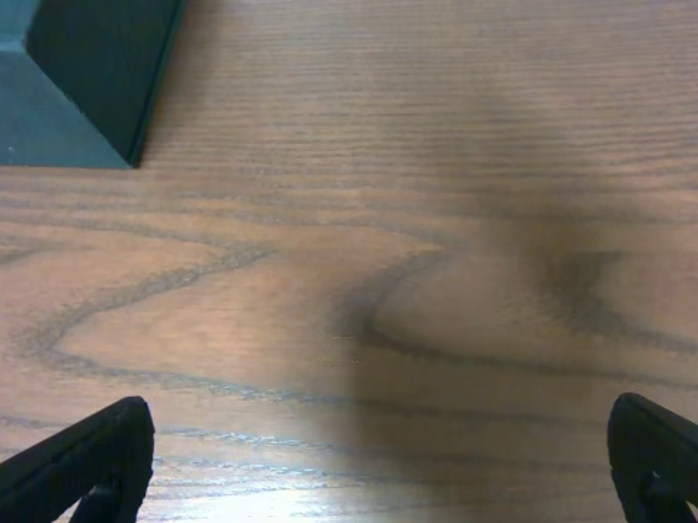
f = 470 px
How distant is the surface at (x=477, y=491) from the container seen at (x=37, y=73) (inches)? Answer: 9.0 inches
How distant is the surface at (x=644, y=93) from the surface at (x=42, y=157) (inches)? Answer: 12.1 inches
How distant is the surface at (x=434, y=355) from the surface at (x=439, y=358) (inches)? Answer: 0.1 inches
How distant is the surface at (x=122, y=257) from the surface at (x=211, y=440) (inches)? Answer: 3.8 inches
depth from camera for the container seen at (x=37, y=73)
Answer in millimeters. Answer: 180 millimeters
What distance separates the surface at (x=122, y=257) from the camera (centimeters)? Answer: 22.7 centimeters
